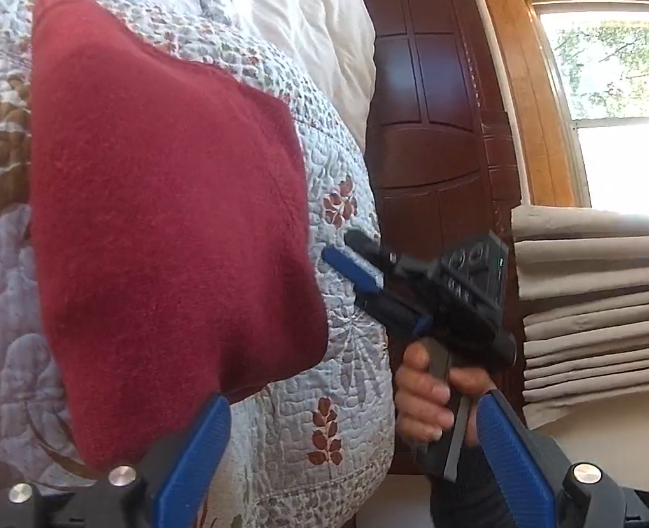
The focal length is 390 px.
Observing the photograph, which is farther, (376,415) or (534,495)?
(376,415)

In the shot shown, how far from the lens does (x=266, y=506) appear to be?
0.43 meters

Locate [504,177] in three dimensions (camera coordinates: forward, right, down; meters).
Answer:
(0.998, 0.498, -0.249)

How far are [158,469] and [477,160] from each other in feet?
3.62

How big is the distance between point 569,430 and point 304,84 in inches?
43.91

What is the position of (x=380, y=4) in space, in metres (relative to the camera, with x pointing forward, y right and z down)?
(1.118, 0.172, -0.893)

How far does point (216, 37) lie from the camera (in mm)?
363

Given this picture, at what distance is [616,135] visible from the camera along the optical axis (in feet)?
3.17

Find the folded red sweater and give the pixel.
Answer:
[163,238]

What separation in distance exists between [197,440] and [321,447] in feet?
1.44

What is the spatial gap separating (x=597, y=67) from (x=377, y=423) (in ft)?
4.47

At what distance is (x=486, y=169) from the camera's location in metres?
1.01

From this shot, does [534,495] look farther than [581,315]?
No

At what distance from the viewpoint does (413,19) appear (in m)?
1.09

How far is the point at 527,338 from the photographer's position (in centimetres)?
90.6

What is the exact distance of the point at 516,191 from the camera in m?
0.99

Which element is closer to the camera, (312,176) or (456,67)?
(312,176)

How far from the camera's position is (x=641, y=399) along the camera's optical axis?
2.658ft
